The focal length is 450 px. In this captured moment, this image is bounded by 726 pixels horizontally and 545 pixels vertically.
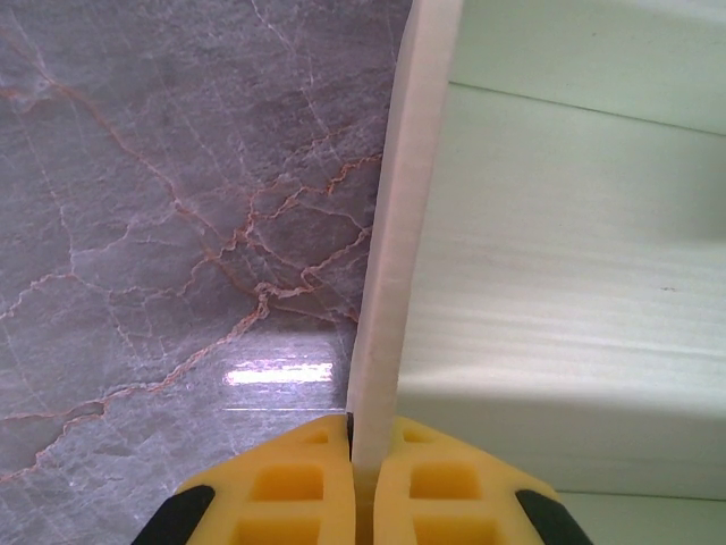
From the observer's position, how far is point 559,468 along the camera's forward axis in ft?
0.401

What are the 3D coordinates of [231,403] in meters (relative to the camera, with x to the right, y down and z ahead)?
(-0.035, 0.036, 0.123)

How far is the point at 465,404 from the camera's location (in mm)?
115

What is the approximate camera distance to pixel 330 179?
4.21 inches

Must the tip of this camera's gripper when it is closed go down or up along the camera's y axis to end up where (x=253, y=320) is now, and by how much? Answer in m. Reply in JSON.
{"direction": "up", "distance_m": 0.022}

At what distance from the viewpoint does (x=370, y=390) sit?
68 millimetres

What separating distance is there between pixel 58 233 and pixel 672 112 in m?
0.147

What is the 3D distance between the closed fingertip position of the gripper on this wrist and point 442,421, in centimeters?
3.1

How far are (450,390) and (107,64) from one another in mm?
110

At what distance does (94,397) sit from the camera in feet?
0.389

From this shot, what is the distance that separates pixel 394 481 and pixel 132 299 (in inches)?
3.20

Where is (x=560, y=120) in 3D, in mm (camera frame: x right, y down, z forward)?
(47, -35, 102)

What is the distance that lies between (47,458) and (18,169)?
0.079 metres

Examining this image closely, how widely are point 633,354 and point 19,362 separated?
0.160m

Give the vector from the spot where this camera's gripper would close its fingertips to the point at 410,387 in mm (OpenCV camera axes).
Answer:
(12, -6, 19)

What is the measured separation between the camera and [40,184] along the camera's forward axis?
10.2cm

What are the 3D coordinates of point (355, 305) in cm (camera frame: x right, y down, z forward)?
(0.0, 0.8, 11.7)

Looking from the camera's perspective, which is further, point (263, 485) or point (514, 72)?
point (514, 72)

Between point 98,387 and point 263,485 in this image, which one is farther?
point 98,387

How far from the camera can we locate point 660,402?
0.121 m

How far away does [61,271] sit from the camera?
0.108 metres

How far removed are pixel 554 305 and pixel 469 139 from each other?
0.047 meters

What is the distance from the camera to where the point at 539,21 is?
9.5 centimetres

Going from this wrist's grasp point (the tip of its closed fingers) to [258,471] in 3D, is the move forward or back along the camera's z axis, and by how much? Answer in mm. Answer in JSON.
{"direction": "back", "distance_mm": 25}

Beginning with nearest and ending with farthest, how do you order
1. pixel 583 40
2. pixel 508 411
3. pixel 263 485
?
pixel 263 485, pixel 583 40, pixel 508 411

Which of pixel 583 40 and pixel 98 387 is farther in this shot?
pixel 98 387

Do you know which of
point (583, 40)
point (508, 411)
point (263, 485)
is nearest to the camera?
point (263, 485)
